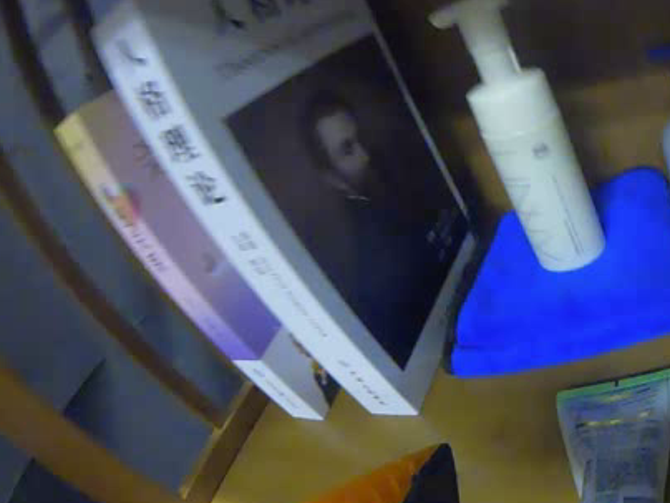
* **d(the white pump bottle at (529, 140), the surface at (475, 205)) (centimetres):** 15.2
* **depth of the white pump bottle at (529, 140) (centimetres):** 24.6
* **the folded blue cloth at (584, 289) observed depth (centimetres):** 25.1
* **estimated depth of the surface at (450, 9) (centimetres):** 23.0
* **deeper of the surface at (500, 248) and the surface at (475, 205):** surface at (475, 205)
